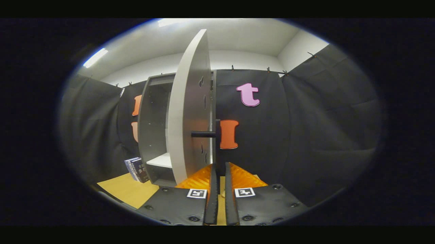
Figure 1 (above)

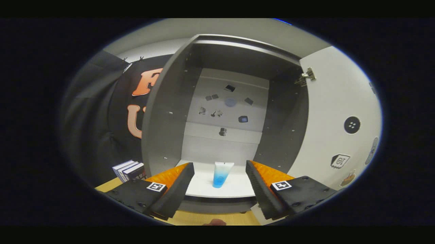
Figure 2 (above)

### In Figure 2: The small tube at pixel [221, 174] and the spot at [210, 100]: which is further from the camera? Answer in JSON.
{"estimate": "spot at [210, 100]"}

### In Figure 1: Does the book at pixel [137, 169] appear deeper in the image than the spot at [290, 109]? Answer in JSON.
{"estimate": false}

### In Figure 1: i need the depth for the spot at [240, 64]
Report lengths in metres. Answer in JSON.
{"estimate_m": 1.865}

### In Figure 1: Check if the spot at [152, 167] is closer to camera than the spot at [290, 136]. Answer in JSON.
{"estimate": true}

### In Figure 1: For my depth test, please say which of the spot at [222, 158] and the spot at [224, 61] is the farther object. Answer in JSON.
{"estimate": "spot at [224, 61]"}

